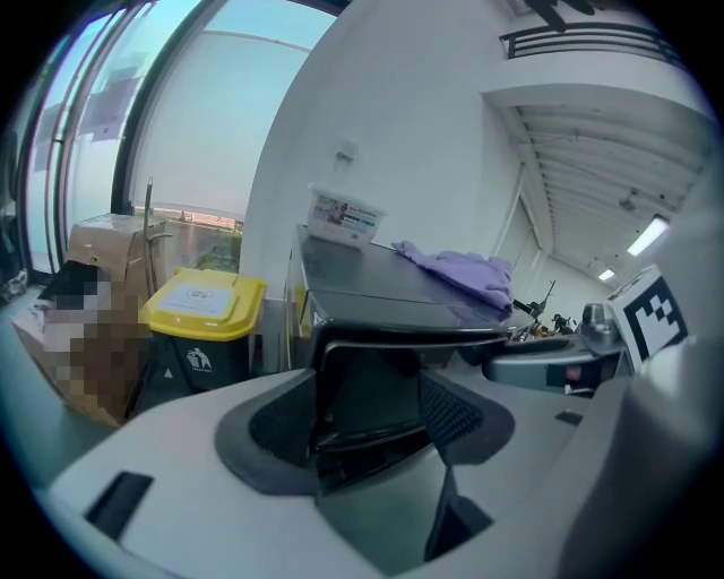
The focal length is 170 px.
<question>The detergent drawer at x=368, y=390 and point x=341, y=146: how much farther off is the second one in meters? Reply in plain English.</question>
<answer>Around 0.583 meters deeper.</answer>
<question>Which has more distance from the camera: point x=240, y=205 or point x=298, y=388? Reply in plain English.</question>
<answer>That would be point x=240, y=205.</answer>
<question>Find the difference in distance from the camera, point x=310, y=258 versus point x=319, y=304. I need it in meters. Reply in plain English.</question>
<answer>0.050 meters farther.</answer>
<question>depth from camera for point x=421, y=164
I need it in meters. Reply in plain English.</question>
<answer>Around 0.891 meters.</answer>
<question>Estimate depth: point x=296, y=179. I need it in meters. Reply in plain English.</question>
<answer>About 0.667 meters from the camera.</answer>
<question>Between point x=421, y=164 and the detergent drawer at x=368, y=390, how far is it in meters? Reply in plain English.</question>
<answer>roughly 1.194 meters</answer>
